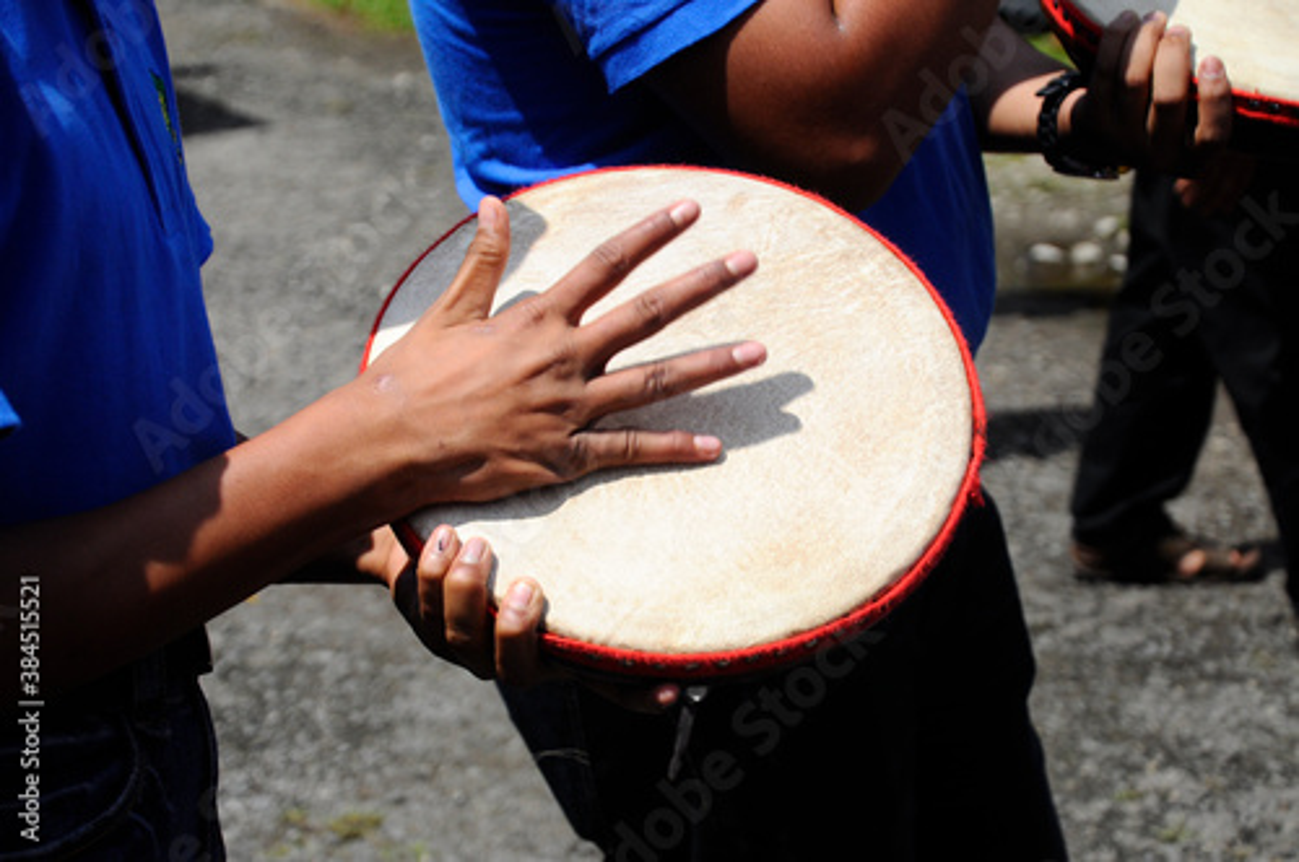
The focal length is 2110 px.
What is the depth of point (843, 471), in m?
1.21
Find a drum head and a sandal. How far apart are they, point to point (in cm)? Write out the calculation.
Drum head: at (783, 429), depth ≈ 122.3 cm
Sandal: at (1170, 562), depth ≈ 240.0 cm
Difference across the image ≈ 53.6 cm
Depth difference = 240.0 - 122.3 = 117.7 cm
Straight-line distance = √(difference across the image² + depth difference²) = √(53.6² + 117.7²) = 129.3 cm
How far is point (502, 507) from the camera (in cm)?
118.4
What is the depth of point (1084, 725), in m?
2.17
